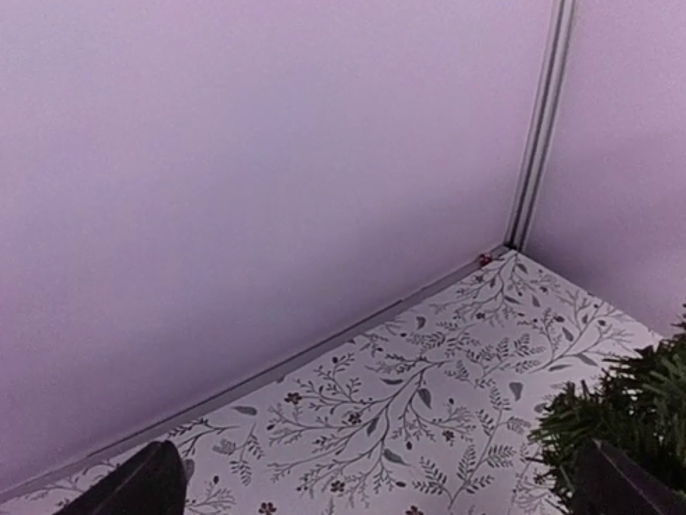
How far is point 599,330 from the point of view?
2.099 ft

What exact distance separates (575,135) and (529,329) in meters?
0.33

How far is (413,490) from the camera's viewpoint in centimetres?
44.0

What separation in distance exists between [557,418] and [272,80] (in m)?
0.36

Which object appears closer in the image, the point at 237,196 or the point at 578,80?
the point at 237,196

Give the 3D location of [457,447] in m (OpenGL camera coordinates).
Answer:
(0.122, -0.210, -0.483)

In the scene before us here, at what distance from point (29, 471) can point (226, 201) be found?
0.37 m

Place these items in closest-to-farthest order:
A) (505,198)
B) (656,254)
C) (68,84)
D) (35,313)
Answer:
(68,84), (35,313), (656,254), (505,198)

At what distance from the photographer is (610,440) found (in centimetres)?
17.1

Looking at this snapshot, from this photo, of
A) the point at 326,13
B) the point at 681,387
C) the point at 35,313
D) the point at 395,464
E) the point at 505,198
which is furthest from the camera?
the point at 505,198

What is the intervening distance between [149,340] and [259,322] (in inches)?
5.36

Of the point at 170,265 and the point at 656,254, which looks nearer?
the point at 170,265

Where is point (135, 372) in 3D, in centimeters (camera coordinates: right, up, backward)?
(-21.8, -12.1, -45.7)

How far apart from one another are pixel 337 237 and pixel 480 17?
0.34 m

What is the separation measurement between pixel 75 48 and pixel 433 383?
0.51m

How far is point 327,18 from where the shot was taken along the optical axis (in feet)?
1.34

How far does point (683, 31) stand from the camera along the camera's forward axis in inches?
19.59

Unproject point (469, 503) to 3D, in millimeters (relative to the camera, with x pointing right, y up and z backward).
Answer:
(124, -250, -425)

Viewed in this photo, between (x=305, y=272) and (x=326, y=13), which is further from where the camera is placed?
(x=305, y=272)

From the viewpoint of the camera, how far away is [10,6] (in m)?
0.24

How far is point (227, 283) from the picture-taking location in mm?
487

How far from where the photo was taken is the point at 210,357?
0.52m

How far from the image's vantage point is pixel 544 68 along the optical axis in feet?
2.23
